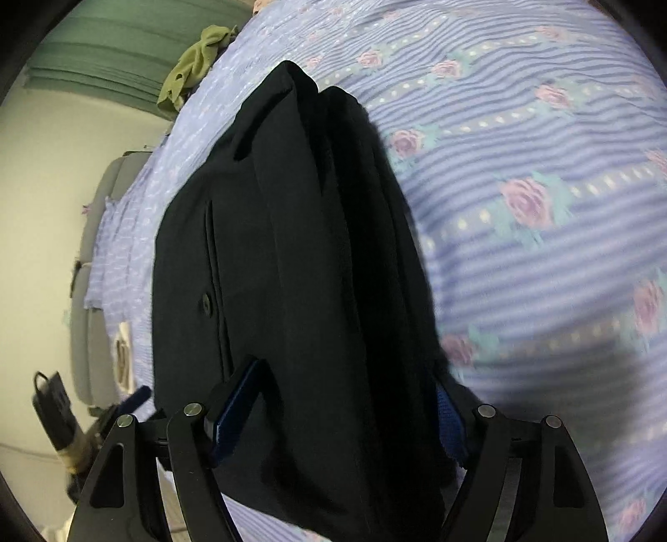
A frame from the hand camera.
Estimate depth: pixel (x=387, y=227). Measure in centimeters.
9.6 cm
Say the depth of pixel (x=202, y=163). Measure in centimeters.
27.5 cm
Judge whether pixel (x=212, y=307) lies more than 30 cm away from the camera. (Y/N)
N
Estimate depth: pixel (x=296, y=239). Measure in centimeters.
9.2 cm
